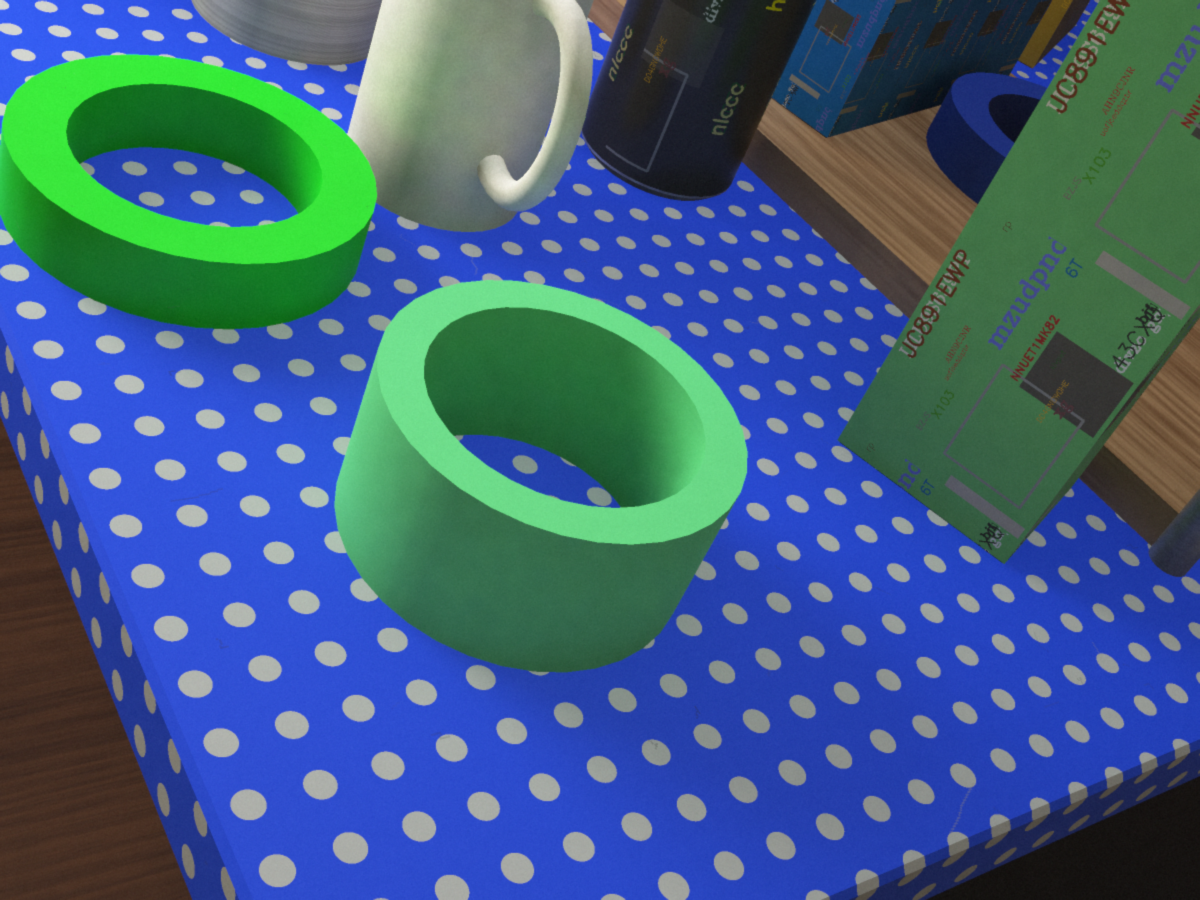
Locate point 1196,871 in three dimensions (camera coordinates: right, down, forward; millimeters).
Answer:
(439, 310, 1058)

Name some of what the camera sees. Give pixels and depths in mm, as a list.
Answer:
- mug (472, 106): 466 mm

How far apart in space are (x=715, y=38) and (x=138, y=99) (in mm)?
202

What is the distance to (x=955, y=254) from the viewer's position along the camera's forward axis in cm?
43.3

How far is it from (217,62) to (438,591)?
270 millimetres

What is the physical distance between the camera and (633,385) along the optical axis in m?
0.403

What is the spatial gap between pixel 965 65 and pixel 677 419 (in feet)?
1.209

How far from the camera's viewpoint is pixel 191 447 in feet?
1.244

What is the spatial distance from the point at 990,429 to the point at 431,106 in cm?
20.6

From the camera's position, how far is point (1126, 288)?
407mm

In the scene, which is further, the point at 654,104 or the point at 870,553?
the point at 654,104

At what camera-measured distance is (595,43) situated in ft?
2.138

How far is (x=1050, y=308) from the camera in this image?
0.422 meters

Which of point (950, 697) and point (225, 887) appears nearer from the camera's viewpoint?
point (225, 887)

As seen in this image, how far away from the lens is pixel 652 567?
0.347 meters

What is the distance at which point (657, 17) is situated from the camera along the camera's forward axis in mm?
525

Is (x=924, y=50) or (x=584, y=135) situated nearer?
(x=584, y=135)

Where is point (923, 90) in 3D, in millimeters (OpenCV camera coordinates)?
(149, -166, 663)
